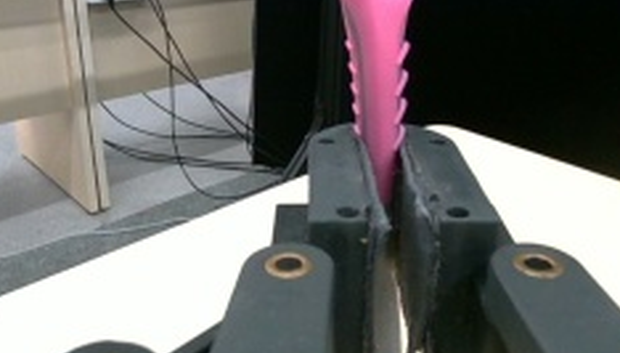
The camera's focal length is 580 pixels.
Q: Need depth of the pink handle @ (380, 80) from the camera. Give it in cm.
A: 8.3 cm.
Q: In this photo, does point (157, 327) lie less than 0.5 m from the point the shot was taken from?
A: Yes.
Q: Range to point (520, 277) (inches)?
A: 2.7 in.
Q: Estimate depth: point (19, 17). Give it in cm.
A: 126.8 cm.
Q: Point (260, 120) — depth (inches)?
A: 57.6 in.
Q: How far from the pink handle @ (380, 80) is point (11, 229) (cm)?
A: 167.7 cm.
